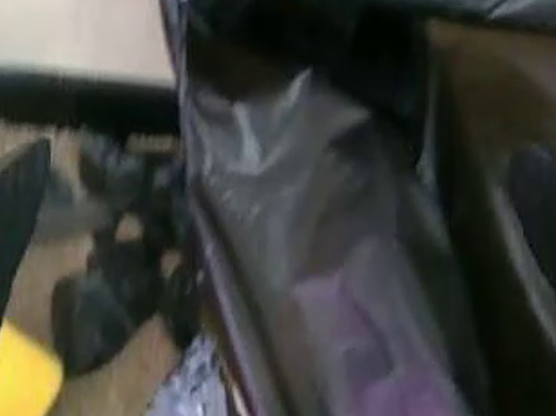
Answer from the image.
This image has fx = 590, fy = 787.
(1) Give the depth of the spot at pixel [145, 122] relative to the camera.
1) 12.2 centimeters 2) 19.7 centimeters 3) 31.8 centimeters 4) 51.3 centimeters
Solution: 4)
(2) Give me the range from the camera to the spot at pixel [51, 87].
1) 45.9 centimeters 2) 67.1 centimeters
Solution: 1)
(3) What distance separates the spot at pixel [91, 187] from the camera?
1) 14.5 centimeters 2) 26.6 centimeters 3) 48.8 centimeters 4) 89.5 centimeters
Solution: 3)
(4) In the actual world, the spot at pixel [51, 87] is how far from the spot at pixel [113, 290]?
1) 13.3 centimeters 2) 129.3 centimeters 3) 28.3 centimeters 4) 60.5 centimeters
Solution: 1)
